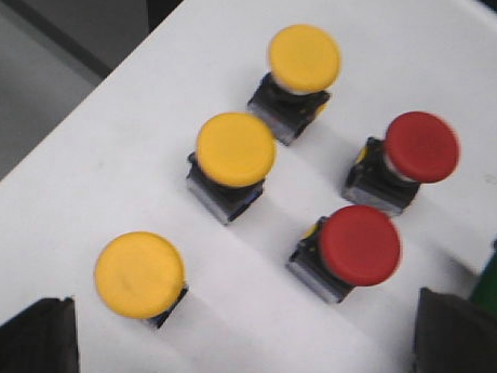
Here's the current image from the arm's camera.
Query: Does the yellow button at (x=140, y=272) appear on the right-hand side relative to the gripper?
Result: No.
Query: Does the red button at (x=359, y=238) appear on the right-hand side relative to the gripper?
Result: Yes.
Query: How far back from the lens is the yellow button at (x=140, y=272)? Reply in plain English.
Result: 9.0 inches or so.
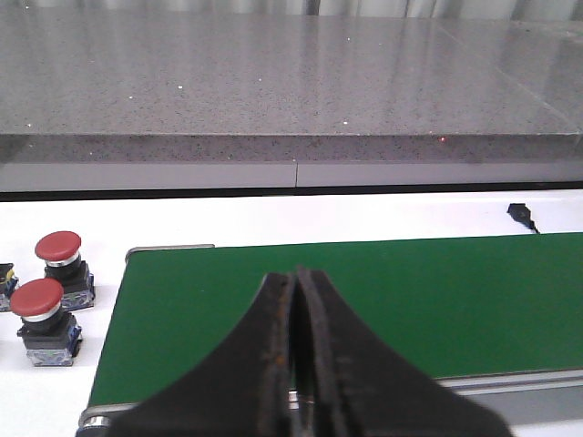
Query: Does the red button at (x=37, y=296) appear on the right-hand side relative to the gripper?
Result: No.
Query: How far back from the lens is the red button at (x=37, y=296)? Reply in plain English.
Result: 14.1 inches or so.
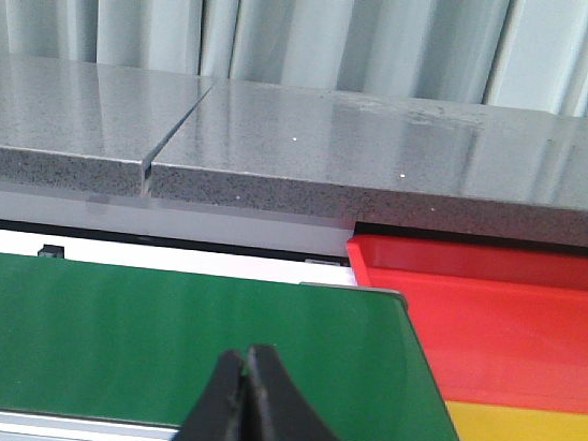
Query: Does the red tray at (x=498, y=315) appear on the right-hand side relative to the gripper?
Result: Yes.
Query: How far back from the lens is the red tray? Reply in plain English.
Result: 19.6 inches or so.
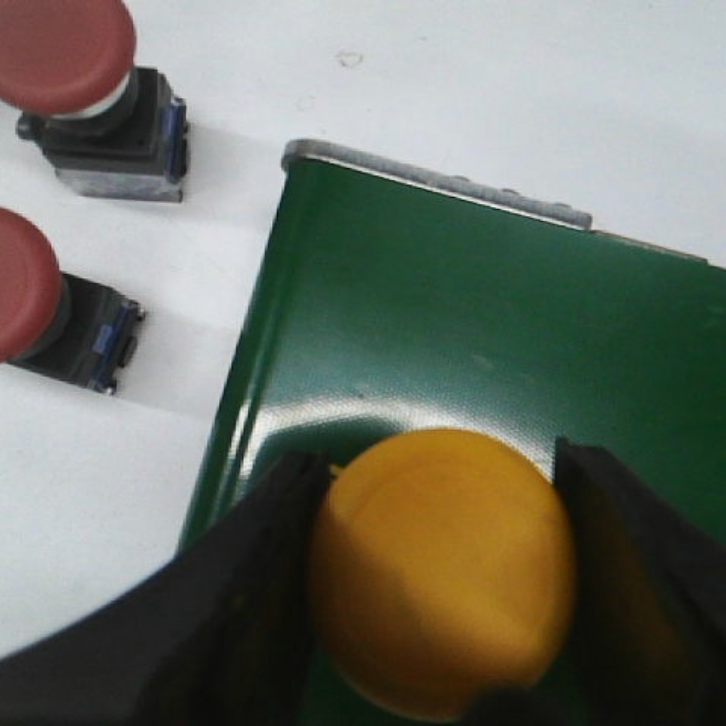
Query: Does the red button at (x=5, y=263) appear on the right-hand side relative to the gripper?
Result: No.
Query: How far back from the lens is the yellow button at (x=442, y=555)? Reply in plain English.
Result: 4.0 inches or so.
